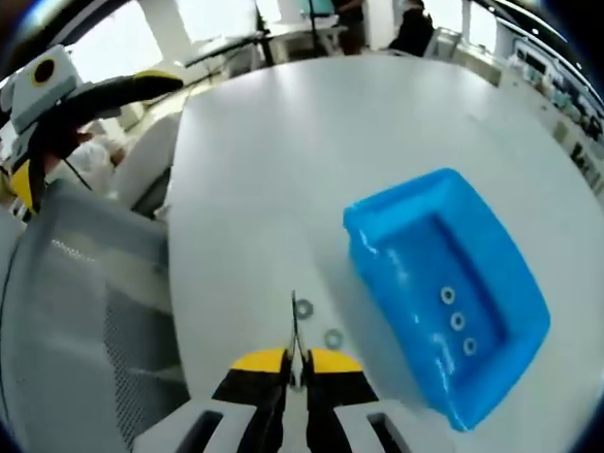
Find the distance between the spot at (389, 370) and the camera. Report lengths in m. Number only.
0.129

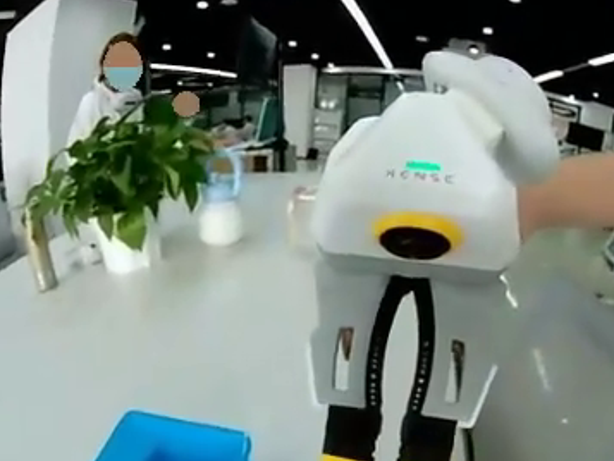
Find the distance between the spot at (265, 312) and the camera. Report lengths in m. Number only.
0.523

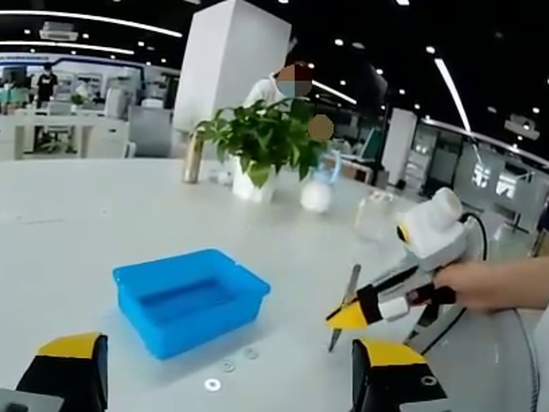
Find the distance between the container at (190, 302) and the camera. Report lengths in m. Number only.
0.366

